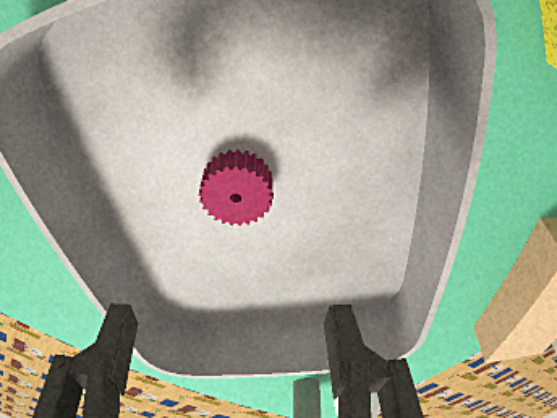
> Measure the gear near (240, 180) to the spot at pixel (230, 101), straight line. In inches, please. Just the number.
1.7
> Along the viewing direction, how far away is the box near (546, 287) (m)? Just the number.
0.225
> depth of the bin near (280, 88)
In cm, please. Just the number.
17.9
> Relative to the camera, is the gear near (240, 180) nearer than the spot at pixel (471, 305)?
yes
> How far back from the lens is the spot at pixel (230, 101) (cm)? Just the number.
18.2
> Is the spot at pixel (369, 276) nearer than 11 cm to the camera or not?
no
